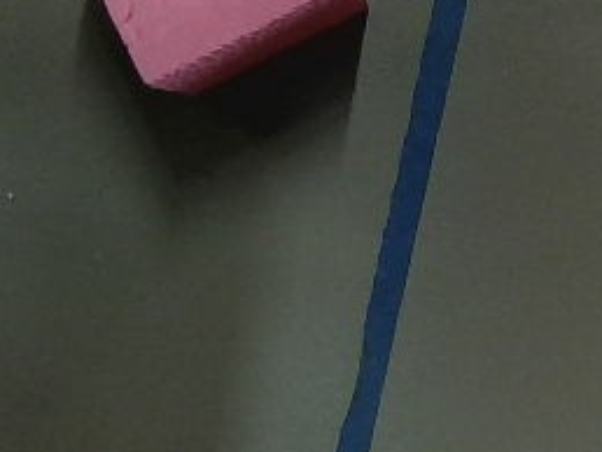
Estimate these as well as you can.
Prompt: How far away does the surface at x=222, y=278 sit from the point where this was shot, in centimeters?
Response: 34.1

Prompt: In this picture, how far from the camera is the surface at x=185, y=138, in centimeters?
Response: 33.8

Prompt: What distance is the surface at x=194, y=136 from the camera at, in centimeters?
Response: 33.8

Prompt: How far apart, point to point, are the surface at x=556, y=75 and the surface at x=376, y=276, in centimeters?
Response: 8.3

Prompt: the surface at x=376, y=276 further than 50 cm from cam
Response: No.

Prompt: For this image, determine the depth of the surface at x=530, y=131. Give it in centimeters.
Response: 32.5

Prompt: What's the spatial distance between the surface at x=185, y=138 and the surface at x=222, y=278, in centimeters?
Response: 4.5

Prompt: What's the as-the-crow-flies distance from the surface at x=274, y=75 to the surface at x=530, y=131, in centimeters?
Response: 8.1

